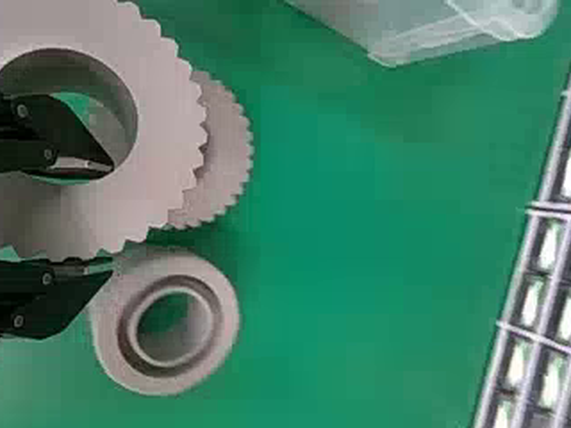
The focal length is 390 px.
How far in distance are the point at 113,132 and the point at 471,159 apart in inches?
15.88

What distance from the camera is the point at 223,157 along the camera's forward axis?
0.845 ft

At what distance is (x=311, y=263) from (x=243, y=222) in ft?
0.272

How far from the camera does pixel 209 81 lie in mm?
249

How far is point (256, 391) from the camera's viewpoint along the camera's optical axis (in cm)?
35.5

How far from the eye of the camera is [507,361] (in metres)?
0.522

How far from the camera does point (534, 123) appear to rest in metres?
0.525

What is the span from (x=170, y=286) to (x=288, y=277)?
13.0cm

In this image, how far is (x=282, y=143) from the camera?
1.109ft

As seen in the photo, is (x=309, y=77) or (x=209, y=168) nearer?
(x=209, y=168)

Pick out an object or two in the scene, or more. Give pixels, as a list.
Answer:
- smooth gray round ring (157, 378)

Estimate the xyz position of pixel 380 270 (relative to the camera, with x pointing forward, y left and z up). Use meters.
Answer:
(0.417, -0.102, -0.060)

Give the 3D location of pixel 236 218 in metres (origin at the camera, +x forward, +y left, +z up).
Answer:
(0.325, 0.042, -0.004)

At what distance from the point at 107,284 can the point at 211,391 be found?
0.150m

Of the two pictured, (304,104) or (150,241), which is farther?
(304,104)

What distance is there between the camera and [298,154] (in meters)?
0.348

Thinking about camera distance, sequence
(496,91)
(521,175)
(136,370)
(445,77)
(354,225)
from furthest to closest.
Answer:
(521,175)
(496,91)
(445,77)
(354,225)
(136,370)

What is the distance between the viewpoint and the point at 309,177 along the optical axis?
0.357m
